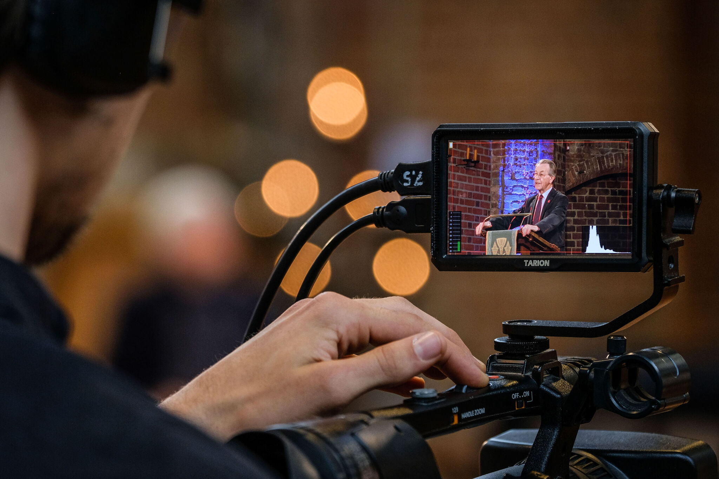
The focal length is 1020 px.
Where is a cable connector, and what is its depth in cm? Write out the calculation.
Position in the image: (406, 214)
Opposite edges: (375, 218), (430, 212)
Size in pixels = √((430 - 375)² + (218 - 212)²) = 55 px
Physical size ≈ 3.9 cm
Depth = focal length × physical size / size in pixels = 1020 × 3.9 / 55 = 72.3 cm
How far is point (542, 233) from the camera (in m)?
0.672
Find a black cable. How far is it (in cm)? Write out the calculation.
Position in the image: (303, 239)
Opposite edges: (244, 340), (384, 172)
Size in pixels = √((384 - 244)² + (340 - 172)²) = 219 px
Physical size ≈ 15.2 cm
Depth = focal length × physical size / size in pixels = 1020 × 15.2 / 219 = 70.8 cm
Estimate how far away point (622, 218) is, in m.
0.656
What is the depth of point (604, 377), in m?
0.613
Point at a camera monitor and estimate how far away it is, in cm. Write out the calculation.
Position in the image: (542, 197)
Opposite edges: (434, 201), (654, 184)
Size in pixels = √((654 - 434)² + (201 - 184)²) = 221 px
Physical size ≈ 14.4 cm
Depth = focal length × physical size / size in pixels = 1020 × 14.4 / 221 = 66.5 cm
